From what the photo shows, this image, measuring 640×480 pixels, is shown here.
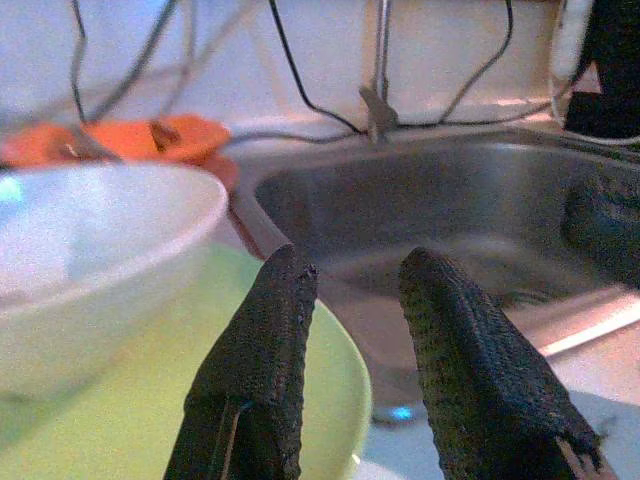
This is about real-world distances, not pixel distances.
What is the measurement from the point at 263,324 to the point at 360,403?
0.093 m

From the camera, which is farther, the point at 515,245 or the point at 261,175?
the point at 515,245

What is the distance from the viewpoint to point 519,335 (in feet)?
0.227

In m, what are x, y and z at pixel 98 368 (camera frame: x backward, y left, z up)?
(-0.157, 0.088, -0.049)

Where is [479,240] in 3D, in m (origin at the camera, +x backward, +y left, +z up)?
(-0.650, -0.250, 0.003)

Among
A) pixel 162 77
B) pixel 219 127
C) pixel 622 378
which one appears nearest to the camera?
pixel 622 378

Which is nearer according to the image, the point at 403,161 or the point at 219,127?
the point at 219,127

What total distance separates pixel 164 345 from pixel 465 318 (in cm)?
15.0

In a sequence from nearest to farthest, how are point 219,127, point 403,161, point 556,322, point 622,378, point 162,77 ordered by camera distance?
point 622,378
point 556,322
point 219,127
point 162,77
point 403,161

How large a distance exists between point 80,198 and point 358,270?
0.418 meters

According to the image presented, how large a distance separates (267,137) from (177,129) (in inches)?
6.44

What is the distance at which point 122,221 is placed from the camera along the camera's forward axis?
20.6 cm

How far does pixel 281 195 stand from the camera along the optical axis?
49.0 centimetres

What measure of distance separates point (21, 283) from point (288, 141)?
426 millimetres

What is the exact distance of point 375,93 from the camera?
0.523m

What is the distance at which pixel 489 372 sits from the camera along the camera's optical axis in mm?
62

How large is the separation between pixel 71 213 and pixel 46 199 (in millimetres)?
16

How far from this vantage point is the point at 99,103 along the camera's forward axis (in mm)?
464

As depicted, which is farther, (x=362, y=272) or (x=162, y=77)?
(x=362, y=272)

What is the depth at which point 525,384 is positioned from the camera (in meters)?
0.060

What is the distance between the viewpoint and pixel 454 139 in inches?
24.42

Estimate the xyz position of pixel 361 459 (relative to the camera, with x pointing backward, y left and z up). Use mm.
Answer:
(-138, -13, -74)

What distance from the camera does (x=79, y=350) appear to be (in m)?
0.134
